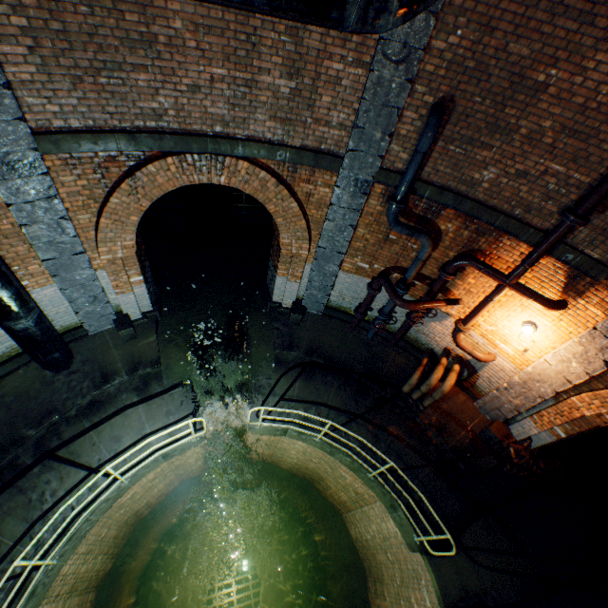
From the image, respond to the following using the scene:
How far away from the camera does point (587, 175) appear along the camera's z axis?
4668mm

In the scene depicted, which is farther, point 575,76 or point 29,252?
point 29,252

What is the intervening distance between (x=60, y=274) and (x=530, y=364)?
9859 millimetres

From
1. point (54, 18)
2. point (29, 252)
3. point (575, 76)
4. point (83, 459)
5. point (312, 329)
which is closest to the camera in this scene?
point (54, 18)

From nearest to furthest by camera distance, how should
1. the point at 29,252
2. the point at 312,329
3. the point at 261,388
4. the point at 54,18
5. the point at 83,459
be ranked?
1. the point at 54,18
2. the point at 29,252
3. the point at 83,459
4. the point at 261,388
5. the point at 312,329

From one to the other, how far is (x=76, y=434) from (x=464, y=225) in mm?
9008

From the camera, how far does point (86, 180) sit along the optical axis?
201 inches

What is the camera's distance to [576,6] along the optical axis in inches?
148

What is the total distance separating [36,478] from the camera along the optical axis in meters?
5.77

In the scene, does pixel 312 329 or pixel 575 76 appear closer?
pixel 575 76

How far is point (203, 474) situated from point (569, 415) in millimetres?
10873

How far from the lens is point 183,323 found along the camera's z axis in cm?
857

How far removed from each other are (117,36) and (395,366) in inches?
342

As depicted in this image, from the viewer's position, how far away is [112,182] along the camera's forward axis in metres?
5.30

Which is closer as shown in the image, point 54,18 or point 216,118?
point 54,18

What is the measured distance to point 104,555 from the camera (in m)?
7.93

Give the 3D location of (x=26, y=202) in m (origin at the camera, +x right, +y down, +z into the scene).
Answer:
(-4.27, -1.55, 4.67)

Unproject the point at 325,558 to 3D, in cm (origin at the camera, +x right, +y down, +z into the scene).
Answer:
(96, 1145, 1370)

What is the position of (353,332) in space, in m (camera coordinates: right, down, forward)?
(1.47, 0.85, 8.96)

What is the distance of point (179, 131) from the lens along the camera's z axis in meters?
5.09

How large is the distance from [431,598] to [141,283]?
963cm

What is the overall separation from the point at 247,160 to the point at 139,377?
558cm

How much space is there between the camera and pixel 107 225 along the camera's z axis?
18.6 ft
